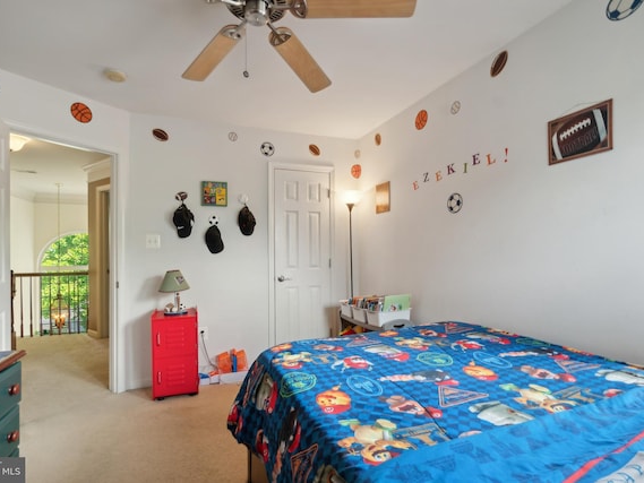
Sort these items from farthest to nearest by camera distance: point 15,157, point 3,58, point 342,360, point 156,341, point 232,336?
point 15,157, point 232,336, point 156,341, point 3,58, point 342,360

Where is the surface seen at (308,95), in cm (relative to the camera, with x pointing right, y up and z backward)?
(-11, 115, -259)

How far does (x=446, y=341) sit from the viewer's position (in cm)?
176

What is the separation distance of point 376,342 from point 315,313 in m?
1.77

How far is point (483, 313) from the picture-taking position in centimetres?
217

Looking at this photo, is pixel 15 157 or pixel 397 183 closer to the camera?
pixel 397 183

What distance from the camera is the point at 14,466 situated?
1043 mm

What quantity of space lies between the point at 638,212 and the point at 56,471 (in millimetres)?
3163

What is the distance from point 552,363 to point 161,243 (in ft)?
9.51

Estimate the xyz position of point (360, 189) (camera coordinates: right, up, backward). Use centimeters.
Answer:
(42, 57, -361)

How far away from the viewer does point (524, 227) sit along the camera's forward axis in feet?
6.29

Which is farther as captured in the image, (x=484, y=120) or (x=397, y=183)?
(x=397, y=183)

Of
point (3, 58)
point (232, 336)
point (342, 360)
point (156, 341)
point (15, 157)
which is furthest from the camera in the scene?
point (15, 157)

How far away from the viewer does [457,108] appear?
236 cm

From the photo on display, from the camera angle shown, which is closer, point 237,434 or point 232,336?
point 237,434

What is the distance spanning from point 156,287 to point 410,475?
279cm

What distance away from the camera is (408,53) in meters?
2.06

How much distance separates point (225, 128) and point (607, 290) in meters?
3.07

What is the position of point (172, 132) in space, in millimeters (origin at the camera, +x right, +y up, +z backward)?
(-1388, 1006, -2981)

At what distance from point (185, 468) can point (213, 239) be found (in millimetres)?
1807

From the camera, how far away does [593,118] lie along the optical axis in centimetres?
161

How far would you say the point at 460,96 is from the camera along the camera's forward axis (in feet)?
7.67

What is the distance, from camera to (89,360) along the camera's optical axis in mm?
3584
